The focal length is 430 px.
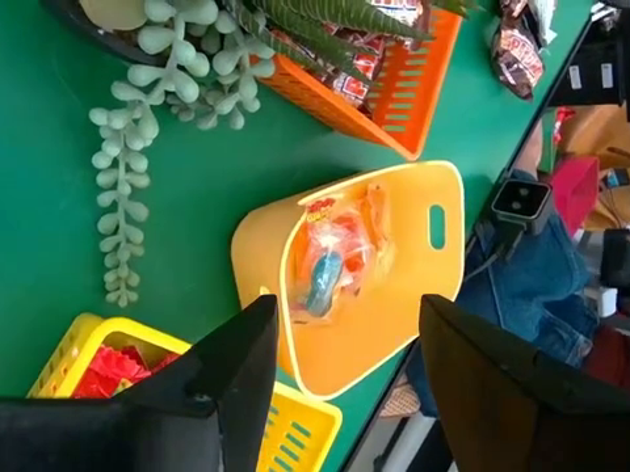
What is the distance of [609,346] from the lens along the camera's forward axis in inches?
28.35

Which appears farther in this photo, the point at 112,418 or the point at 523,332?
the point at 523,332

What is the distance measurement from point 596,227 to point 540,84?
887 millimetres

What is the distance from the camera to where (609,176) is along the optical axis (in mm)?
1170

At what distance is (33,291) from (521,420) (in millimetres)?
186

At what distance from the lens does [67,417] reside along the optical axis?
0.036 metres

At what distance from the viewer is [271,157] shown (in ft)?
0.813

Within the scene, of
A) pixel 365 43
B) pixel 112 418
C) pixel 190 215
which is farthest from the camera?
pixel 365 43

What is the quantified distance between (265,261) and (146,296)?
64 millimetres

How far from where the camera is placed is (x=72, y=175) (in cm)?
17.5

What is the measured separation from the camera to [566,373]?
6.6 cm

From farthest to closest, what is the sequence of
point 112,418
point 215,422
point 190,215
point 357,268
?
point 357,268
point 190,215
point 215,422
point 112,418

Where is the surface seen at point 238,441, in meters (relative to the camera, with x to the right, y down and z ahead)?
(-0.013, 0.034, 0.070)

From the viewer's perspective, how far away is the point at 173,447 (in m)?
0.046

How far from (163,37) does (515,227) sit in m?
0.371

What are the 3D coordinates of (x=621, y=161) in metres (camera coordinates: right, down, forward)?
(0.780, -0.189, 1.117)

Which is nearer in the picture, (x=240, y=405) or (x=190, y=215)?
(x=240, y=405)

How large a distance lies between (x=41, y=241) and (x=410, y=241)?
0.232 m

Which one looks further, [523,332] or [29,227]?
[523,332]

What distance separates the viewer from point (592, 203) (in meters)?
1.054

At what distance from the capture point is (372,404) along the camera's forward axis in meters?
0.363

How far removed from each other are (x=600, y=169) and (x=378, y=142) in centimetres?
116.3

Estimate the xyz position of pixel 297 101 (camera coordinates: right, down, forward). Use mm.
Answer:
(-10, -74, 235)
